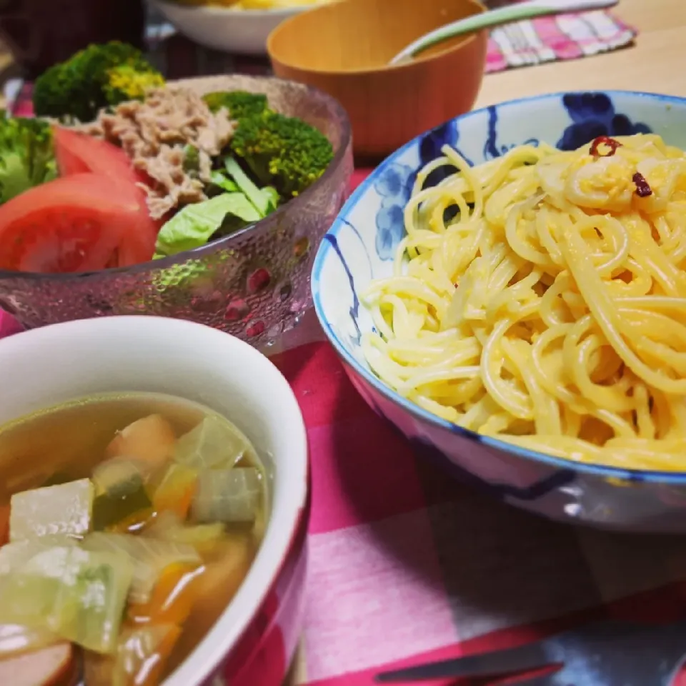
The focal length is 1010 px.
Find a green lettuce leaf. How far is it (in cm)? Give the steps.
Location: (205, 223)
Edges: (155, 246), (251, 203)
Apparent size = √((251 − 155)² + (246 − 203)²) = 105 px
Physical size ≈ 3.8 cm
Depth = focal length × physical size / apparent size = 1010 × 3.8 / 105 = 36.6 cm
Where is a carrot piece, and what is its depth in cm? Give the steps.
Location: (169, 597)
Edges: (135, 623), (204, 567)
Apparent size = √((204 − 135)² + (623 − 567)²) = 89 px
Physical size ≈ 2.3 cm
Depth = focal length × physical size / apparent size = 1010 × 2.3 / 89 = 26.1 cm
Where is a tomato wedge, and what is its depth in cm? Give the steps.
Location: (111, 168)
Edges: (61, 126), (153, 252)
Apparent size = √((153 − 61)² + (252 − 126)²) = 156 px
Physical size ≈ 5.9 cm
Depth = focal length × physical size / apparent size = 1010 × 5.9 / 156 = 38.2 cm
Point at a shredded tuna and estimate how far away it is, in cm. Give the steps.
Location: (166, 142)
Edges: (116, 106), (209, 174)
Apparent size = √((209 − 116)² + (174 − 106)²) = 115 px
Physical size ≈ 4.5 cm
Depth = focal length × physical size / apparent size = 1010 × 4.5 / 115 = 39.5 cm
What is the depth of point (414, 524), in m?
0.307
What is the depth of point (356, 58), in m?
0.504
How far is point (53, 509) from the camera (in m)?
0.288
